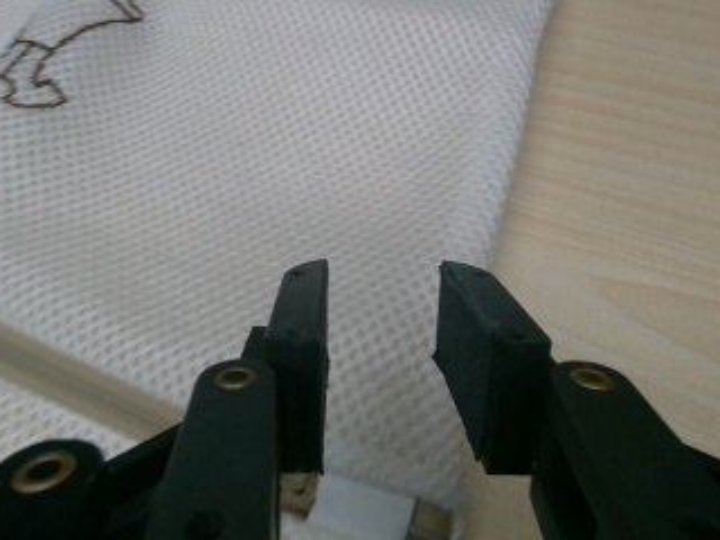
[request] Looking at this photo, what's the depth of point 707,325, in m?
[reply] 0.160
[request] Does point 439,129 appear closer to the camera than point 23,365 in this picture?
[reply] no
[request] Quick check: how far is point 68,201 from point 250,136, in m?
[reply] 0.069
[request] Depth-wise, which is further back, point 95,95 or point 588,304?
[reply] point 95,95
[request] At what distance from the camera does point 68,201 appear, in m?
[reply] 0.165
